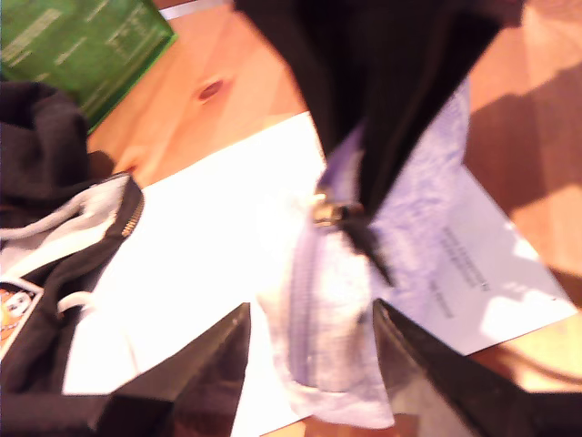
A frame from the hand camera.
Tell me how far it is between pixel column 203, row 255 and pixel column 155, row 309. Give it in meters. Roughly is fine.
Around 0.04 m
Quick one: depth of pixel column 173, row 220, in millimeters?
Around 302 mm
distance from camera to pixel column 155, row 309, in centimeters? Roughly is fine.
Around 26 cm
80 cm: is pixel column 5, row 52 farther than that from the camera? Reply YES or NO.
NO
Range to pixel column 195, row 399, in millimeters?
Around 85 mm
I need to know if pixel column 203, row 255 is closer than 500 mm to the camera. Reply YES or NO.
YES
